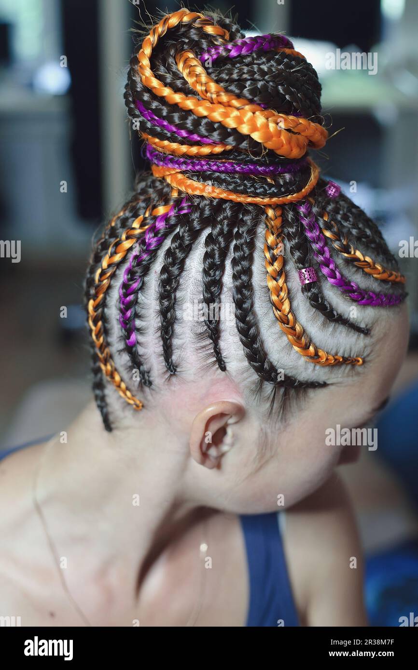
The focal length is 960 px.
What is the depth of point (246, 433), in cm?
62.1
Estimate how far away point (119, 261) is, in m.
0.602
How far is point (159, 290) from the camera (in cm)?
58.4
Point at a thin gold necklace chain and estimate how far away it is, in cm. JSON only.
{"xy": [56, 554], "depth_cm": 68.5}
